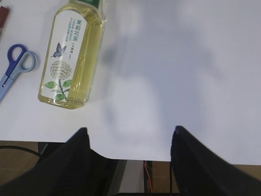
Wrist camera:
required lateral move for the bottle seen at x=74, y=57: left
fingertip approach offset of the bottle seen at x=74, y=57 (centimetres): 16.0
